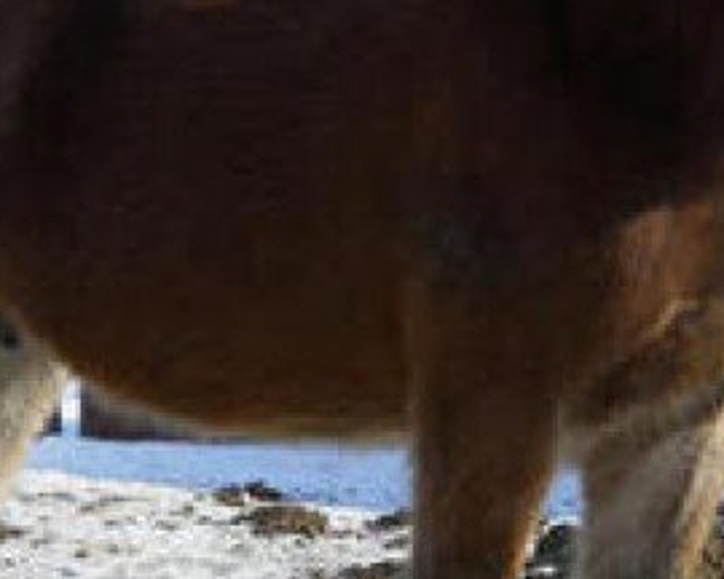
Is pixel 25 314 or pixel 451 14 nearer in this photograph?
pixel 451 14

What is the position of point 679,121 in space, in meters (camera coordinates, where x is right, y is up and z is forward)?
(0.57, 0.30, 3.38)

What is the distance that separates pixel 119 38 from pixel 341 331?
917 mm

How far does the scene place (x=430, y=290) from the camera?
3397mm

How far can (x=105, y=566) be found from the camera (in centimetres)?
862

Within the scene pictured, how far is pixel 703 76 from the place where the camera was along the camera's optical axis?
3.39m

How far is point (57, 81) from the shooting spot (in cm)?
412

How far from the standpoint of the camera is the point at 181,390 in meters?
4.01

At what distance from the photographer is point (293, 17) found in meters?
3.86

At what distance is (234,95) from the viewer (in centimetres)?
383

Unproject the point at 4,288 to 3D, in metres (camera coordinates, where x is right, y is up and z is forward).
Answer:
(-0.79, 0.00, 4.18)

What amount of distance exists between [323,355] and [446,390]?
41 cm

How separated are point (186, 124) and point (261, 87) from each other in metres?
0.19

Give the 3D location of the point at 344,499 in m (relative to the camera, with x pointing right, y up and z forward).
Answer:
(-0.10, -1.19, 10.72)

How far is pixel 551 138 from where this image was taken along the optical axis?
335 cm

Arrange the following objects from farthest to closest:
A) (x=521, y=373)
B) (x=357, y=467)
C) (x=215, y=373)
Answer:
(x=357, y=467)
(x=215, y=373)
(x=521, y=373)

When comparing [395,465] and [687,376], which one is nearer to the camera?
[687,376]

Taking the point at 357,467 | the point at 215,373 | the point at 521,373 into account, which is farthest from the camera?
the point at 357,467

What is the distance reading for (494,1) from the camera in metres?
3.51

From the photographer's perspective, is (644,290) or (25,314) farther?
(25,314)

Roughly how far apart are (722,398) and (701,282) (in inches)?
14.2

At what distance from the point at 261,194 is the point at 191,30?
481 mm

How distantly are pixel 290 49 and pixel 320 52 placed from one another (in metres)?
0.09
